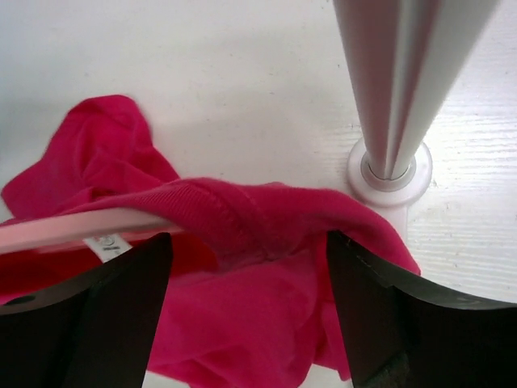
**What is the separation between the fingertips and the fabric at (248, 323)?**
4.6 inches in a straight line.

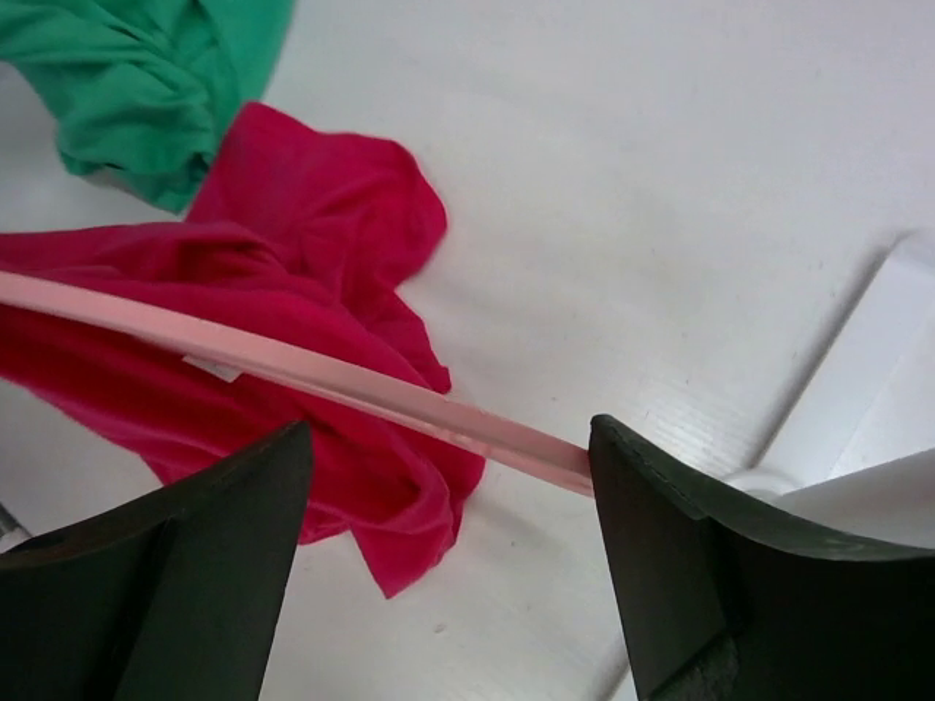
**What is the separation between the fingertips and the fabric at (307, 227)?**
11.1 inches in a straight line.

